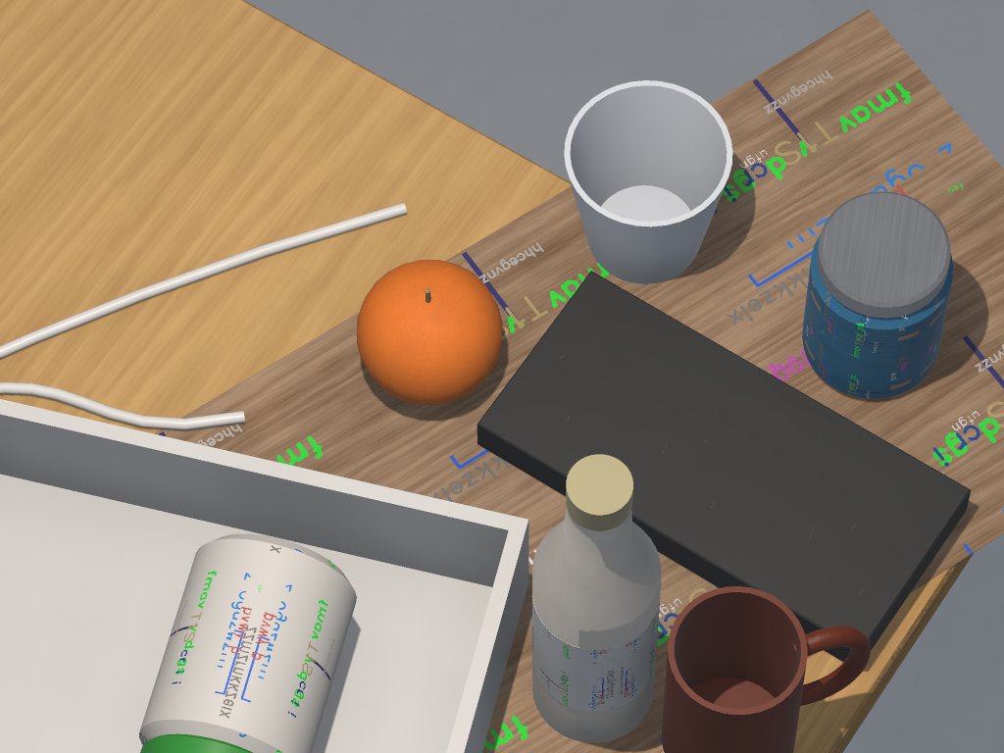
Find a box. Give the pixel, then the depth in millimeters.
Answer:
(727, 462), 2127 millimeters

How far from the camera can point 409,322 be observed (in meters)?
2.12

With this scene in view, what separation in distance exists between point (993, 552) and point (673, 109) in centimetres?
100.4

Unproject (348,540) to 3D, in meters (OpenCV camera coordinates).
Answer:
(-0.076, 0.082, 2.114)

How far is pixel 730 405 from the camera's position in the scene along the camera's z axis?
84.31 inches

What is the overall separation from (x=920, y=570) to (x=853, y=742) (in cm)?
93.8

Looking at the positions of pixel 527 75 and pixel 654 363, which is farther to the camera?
pixel 527 75

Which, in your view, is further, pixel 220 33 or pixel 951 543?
pixel 220 33

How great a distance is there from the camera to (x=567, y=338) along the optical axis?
215.9cm

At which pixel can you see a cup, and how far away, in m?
(647, 176), 2.217 m

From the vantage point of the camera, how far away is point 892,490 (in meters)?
2.12

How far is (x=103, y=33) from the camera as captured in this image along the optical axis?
2.27 meters

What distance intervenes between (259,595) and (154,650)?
3.92 inches

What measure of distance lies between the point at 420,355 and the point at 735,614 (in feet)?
0.71

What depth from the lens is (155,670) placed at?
2.10m

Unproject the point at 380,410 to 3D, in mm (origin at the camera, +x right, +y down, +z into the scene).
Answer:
(-62, 17, 2169)

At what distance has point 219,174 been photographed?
223.2 cm

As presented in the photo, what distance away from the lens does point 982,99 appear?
3272 mm

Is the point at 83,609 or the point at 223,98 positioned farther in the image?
the point at 223,98
